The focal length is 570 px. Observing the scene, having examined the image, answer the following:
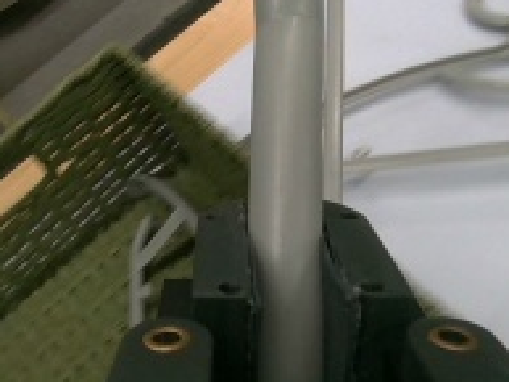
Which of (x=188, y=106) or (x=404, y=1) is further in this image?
(x=404, y=1)

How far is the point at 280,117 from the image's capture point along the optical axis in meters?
0.105

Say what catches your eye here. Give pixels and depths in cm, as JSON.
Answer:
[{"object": "basket", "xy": [56, 204], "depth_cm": 38.6}]

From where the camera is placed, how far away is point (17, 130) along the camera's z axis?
13.44 inches

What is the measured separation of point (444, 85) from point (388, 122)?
4.9 centimetres

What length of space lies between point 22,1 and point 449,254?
1879 millimetres

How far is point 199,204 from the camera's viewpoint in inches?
15.94

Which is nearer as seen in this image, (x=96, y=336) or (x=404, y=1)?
(x=96, y=336)

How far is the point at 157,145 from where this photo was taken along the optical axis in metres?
0.418

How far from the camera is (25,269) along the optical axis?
392 millimetres

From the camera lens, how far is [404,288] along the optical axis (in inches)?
3.17

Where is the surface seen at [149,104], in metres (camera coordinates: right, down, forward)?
(-0.074, -0.060, 0.396)

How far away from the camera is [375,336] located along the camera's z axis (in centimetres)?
7.9

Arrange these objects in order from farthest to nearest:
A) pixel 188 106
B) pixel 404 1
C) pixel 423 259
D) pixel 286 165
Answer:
pixel 404 1, pixel 423 259, pixel 188 106, pixel 286 165

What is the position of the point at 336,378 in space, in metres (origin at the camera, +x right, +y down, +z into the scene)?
(0.012, 0.027, 0.083)

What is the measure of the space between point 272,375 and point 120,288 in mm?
315

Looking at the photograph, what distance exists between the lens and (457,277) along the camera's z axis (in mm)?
339

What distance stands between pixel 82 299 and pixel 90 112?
0.423ft
